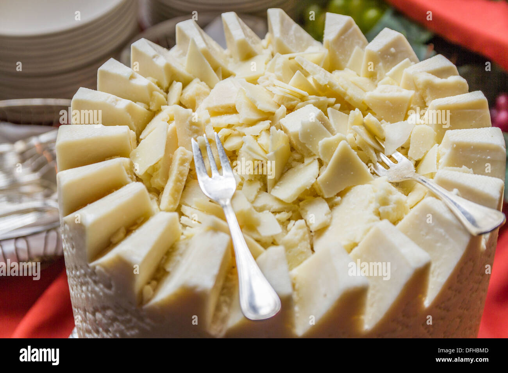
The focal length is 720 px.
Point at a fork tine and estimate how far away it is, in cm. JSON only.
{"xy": [223, 157], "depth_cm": 54.1}
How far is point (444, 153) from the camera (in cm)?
55.0
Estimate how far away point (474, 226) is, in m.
0.49
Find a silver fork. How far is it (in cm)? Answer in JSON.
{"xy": [246, 265], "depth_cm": 47.4}
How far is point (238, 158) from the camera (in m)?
0.56
